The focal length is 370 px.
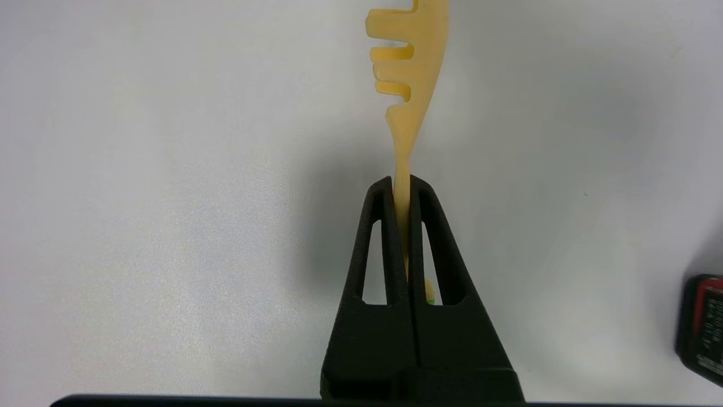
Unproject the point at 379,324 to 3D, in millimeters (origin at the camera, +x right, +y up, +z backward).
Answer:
(3, -25, -77)

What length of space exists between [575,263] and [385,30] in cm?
12.3

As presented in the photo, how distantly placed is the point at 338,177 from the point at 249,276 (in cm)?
5.5

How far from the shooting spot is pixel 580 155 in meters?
0.155

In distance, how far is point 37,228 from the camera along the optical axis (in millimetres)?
146

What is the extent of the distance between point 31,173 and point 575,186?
223 millimetres

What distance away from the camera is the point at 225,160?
14.8 cm

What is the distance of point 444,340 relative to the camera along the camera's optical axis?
0.074 metres

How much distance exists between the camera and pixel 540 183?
0.155 meters

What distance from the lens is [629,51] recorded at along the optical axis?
154mm

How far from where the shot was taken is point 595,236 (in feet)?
0.515

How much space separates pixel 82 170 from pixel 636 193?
9.09 inches

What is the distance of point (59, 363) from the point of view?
14.9 cm

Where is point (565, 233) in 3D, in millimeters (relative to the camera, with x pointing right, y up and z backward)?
(86, -12, -156)

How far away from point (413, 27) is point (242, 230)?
0.100 m

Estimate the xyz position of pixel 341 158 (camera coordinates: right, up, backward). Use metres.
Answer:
(-0.009, 0.019, -0.150)

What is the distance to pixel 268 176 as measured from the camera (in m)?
0.149

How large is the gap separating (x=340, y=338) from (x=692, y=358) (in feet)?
0.540
